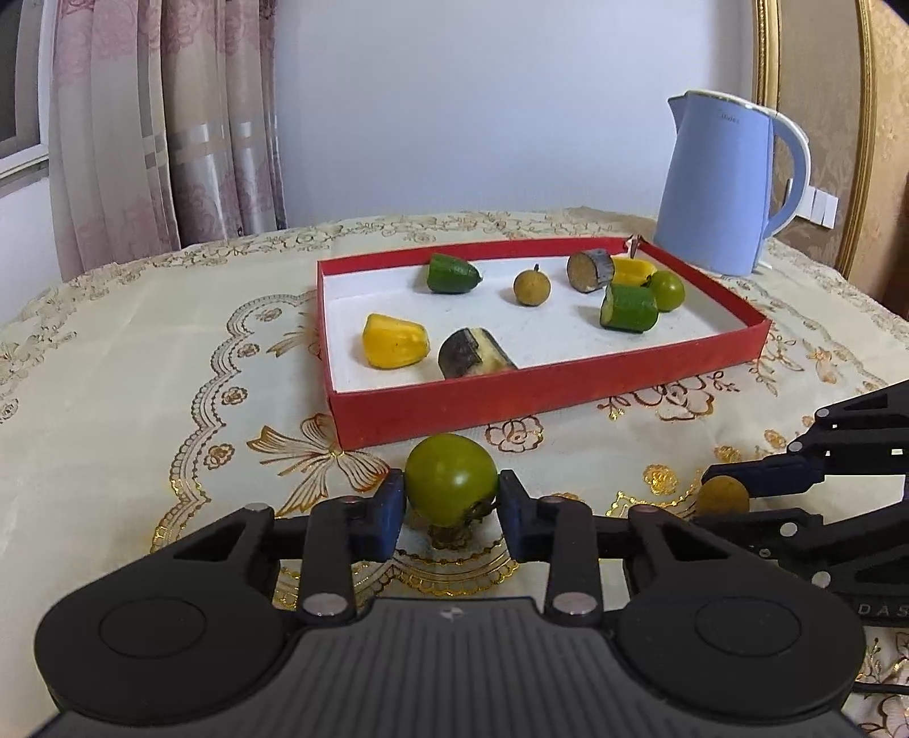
(1) If a cover slid in from the right edge of the image, would the blue kettle @ (722, 188) be hidden after or before the green fruit @ (450, 479)?
A) after
B) before
Solution: B)
(2) In a nearest-first ordering of the green fruit @ (450, 479) and the blue kettle @ (722, 188) by distance from the camera, would placing the blue kettle @ (722, 188) second be correct or wrong?
A) correct
B) wrong
Solution: A)
(3) Counting pixel columns from the left edge, does the green fruit @ (450, 479) sit in a higher-numbered column than the blue kettle @ (722, 188)?
A) no
B) yes
Solution: A)
